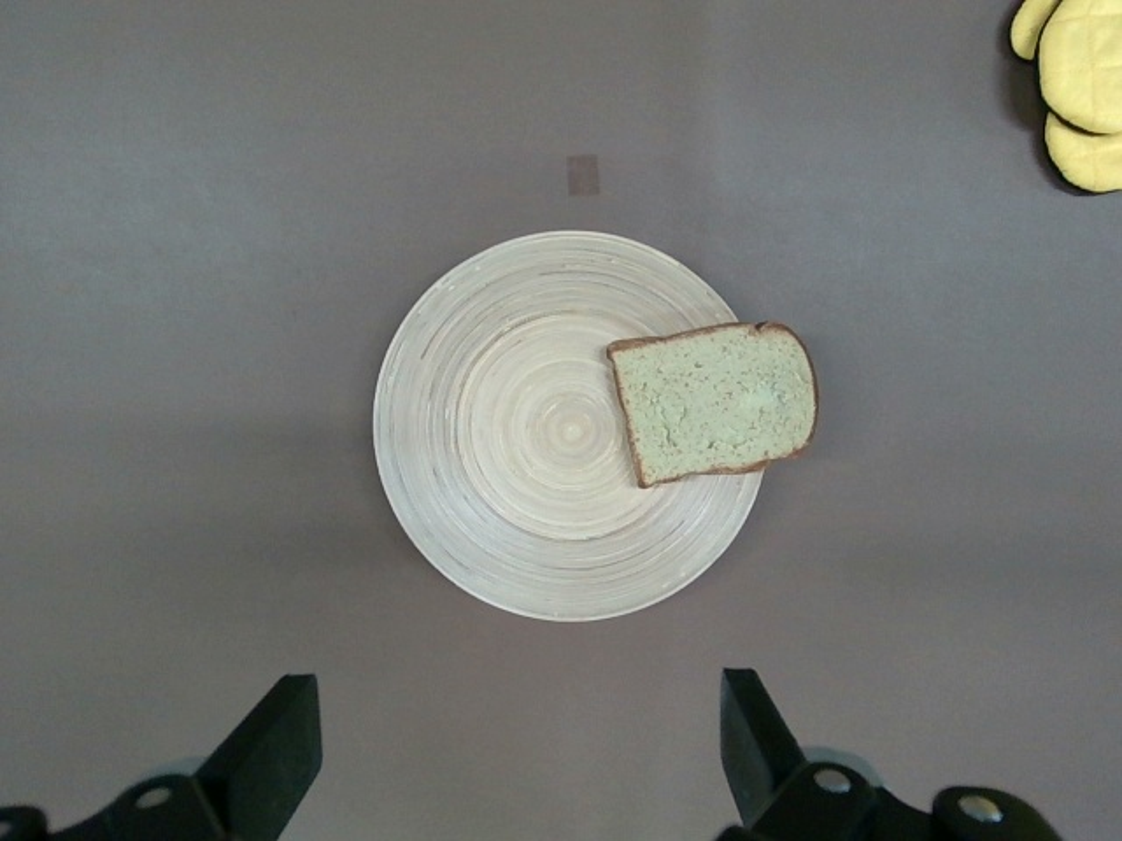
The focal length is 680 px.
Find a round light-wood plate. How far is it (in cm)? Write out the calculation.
Position in the image: (509, 437)
Edges: (528, 235), (595, 618)
Apparent size = √((595 - 528)² + (618 - 235)²) = 389 px
Real size ≈ 30.0 cm
Distance = focal length × real size / apparent size = 680 × 30.0 / 389 = 52.4 cm
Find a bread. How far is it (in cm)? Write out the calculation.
Position in the image: (714, 402)
Edges: (625, 417), (816, 383)
Apparent size = √((816 - 625)² + (417 - 383)²) = 194 px
Real size ≈ 14.0 cm
Distance = focal length × real size / apparent size = 680 × 14.0 / 194 = 49.1 cm
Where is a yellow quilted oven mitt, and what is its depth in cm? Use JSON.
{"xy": [1073, 88], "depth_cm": 47.7}
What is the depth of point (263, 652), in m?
0.582
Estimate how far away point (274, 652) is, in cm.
58.2
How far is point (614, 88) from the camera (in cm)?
50.7
